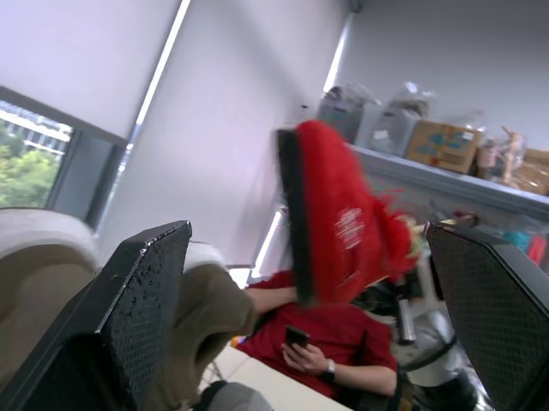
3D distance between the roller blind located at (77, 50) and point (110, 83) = 121 millimeters
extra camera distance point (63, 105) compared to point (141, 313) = 830 millimeters
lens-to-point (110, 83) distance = 990 millimeters
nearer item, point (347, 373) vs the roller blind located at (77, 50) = the roller blind located at (77, 50)
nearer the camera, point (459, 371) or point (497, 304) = point (497, 304)
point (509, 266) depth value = 67 millimeters
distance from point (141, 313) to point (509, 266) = 75 millimeters
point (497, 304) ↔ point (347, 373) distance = 1116 millimeters
